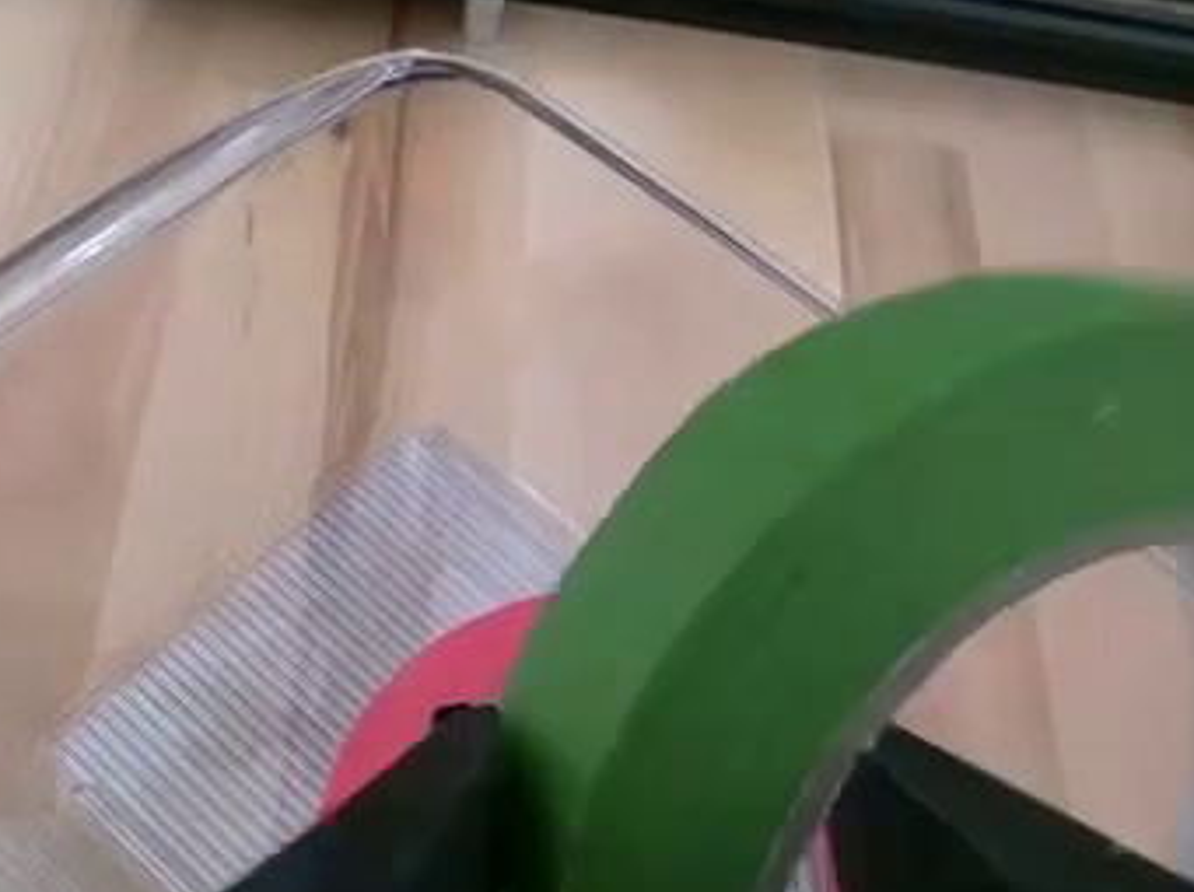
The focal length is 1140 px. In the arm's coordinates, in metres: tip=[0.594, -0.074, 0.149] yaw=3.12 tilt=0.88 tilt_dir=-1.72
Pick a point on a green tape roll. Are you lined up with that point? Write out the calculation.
Green tape roll: pixel (1024, 421)
Spot straight below the gripper: (674, 768)
Error right in the image ≈ 0.019 m
Error up in the image ≈ 0.014 m
Image right, in the arm's axes = (cos(yaw), sin(yaw)) = (cos(3.12), sin(3.12)) = (-1.000, 0.022)
Image up, in the arm's axes = (-sin(yaw), cos(yaw)) = (-0.022, -1.000)
Move = error right × image right + error up × image up = 0.019 × (-1.000, 0.022) + 0.014 × (-0.022, -1.000) = (-0.019, -0.014) m
Target = tip + move = (0.594, -0.074) + (-0.019, -0.014) = (0.575, -0.088) m
Distance to move = √((-0.019)² + (-0.014)²) = 0.024 m
Lined up (within 0.02 m)? 0.024 ≥ 0.02, so no
